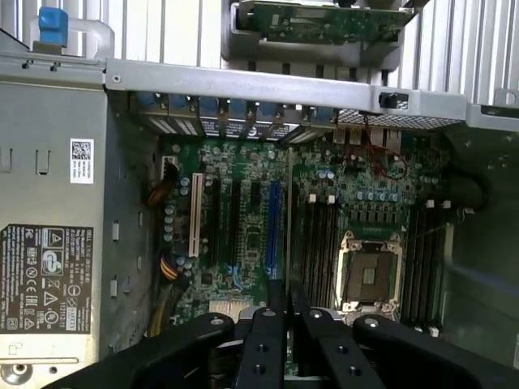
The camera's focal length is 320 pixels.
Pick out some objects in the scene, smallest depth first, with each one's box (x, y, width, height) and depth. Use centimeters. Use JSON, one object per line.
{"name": "black plastic bracket", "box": [379, 92, 30, 17], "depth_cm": 20.4}
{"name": "green circuit board", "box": [242, 0, 172, 45], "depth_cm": 30.7}
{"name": "green circuit board", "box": [163, 139, 123, 184], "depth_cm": 34.8}
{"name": "green motherboard", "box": [161, 134, 288, 190], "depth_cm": 35.6}
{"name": "green circuit board", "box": [291, 137, 158, 173], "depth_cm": 35.9}

